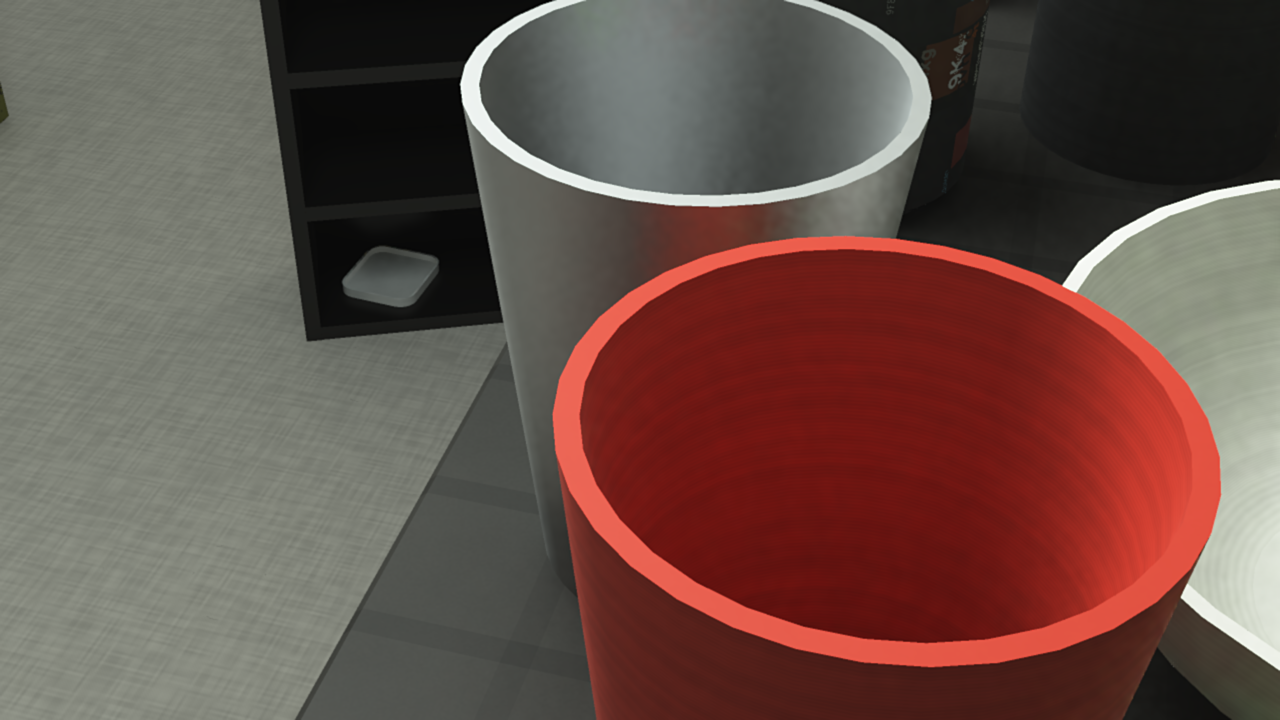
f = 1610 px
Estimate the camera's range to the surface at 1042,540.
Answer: 216 mm.
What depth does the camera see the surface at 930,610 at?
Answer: 237 mm.
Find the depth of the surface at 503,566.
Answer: 323 mm.
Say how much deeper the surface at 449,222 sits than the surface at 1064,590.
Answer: 1728 mm.
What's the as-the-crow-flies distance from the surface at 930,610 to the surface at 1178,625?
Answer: 44 mm.
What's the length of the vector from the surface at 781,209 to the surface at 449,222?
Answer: 1725 mm.
